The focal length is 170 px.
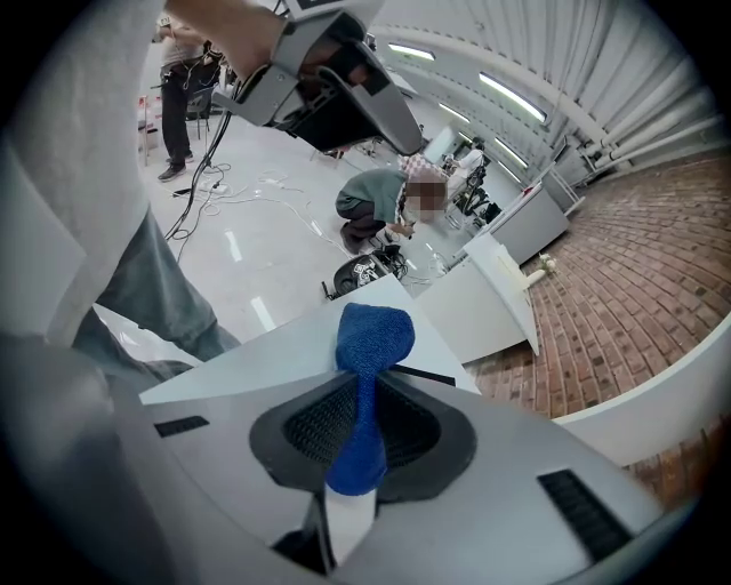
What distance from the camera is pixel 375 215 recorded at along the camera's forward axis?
1.190 m

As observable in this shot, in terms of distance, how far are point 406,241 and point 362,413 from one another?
210.1 cm

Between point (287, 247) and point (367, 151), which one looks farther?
point (367, 151)

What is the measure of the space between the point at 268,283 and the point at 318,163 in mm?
2080

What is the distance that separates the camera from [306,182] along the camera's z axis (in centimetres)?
170.7

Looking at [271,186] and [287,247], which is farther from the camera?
[271,186]

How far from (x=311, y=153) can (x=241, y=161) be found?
1.160 m

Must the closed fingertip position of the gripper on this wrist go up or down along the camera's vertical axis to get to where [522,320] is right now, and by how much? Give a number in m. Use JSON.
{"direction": "down", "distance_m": 0.098}

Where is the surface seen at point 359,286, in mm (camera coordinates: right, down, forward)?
(-55, -13, 1155)

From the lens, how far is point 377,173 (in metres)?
1.112

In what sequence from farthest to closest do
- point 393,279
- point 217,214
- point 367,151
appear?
1. point 367,151
2. point 217,214
3. point 393,279

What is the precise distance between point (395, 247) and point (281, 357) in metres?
1.447

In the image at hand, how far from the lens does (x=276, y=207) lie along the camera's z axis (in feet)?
4.284

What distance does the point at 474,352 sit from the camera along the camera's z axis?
0.798 meters

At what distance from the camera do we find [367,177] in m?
1.129

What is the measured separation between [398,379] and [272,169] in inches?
90.09

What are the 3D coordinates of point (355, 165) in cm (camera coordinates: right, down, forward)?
(-20.6, -217.8, 269.9)

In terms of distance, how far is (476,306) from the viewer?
73.2cm

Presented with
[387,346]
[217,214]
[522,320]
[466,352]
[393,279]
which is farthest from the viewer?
[217,214]

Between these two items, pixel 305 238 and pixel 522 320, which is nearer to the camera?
pixel 522 320

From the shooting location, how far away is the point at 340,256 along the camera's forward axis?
1337 millimetres

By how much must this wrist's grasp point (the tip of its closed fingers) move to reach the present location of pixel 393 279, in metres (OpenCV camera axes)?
(0.049, -0.067, 0.169)

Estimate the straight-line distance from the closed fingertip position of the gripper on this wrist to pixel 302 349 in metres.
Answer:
0.070

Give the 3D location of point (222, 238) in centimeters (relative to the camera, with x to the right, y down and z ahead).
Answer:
(-97.1, -33.4, 94.0)

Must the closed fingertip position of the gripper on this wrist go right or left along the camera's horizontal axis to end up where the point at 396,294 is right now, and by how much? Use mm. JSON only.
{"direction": "right", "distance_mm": 52}

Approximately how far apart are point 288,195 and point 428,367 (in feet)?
5.836

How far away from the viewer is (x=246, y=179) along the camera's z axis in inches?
51.55
